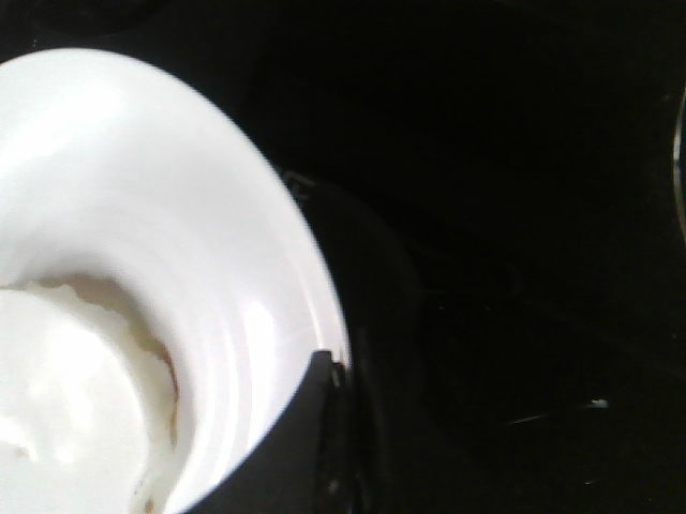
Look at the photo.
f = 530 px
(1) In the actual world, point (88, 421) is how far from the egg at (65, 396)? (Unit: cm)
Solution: 0.9
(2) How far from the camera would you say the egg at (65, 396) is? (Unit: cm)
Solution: 14.5
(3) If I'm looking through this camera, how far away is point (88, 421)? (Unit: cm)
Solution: 14.4
